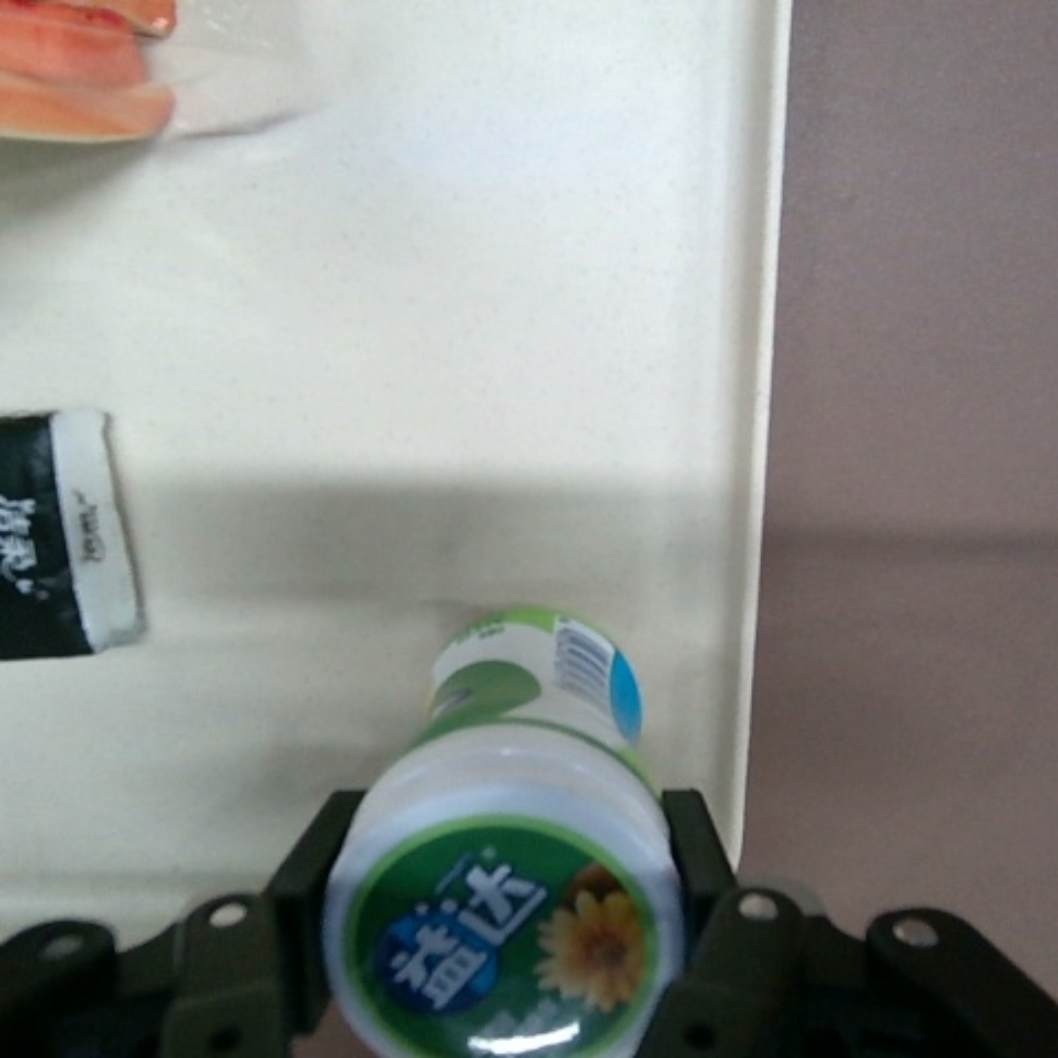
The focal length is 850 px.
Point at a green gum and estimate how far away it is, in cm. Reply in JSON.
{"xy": [508, 884], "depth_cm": 12.3}
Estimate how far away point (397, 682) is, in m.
0.216
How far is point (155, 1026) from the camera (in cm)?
7.9
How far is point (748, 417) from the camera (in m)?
0.203
